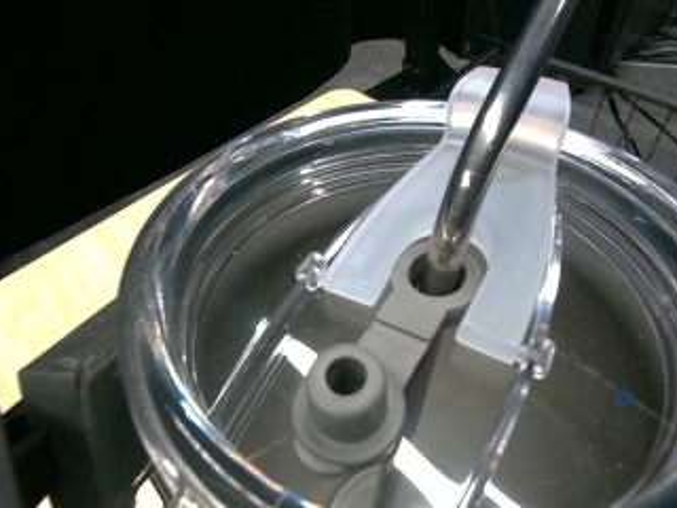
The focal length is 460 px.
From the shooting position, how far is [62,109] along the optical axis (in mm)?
985

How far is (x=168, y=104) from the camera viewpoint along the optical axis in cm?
112.4

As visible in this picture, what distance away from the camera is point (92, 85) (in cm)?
99.9

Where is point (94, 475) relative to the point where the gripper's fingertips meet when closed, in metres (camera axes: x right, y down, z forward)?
(-0.050, 0.022, -0.049)

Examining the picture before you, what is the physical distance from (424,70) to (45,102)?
1000mm

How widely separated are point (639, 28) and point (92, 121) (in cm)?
161.1

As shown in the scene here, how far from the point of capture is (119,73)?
1.022 meters

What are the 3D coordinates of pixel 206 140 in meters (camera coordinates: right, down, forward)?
(-0.342, -0.295, 1.229)

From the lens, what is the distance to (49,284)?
1.195 ft

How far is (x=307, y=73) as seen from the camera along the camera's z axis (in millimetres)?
1339

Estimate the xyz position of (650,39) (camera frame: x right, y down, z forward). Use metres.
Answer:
(1.124, -0.775, 1.559)

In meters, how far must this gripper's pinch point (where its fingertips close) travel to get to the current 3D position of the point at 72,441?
0.074

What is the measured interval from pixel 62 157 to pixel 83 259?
79.1 cm

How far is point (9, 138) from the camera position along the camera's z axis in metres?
0.951

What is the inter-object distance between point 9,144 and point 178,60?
387 mm

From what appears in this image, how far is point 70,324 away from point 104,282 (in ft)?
0.123

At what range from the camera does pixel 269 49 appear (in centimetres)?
122.4

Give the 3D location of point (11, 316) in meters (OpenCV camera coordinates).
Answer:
(-0.234, 0.045, 0.349)

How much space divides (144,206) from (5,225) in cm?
82.0

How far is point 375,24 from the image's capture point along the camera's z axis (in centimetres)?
155.7
